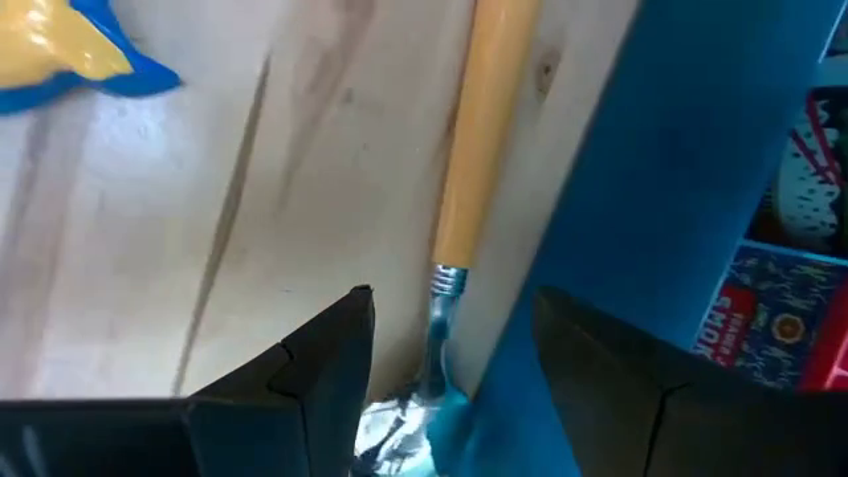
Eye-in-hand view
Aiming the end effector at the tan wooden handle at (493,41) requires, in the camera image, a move up.
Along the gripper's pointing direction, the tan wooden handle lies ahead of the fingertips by 1.9 inches.
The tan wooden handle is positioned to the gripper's right.
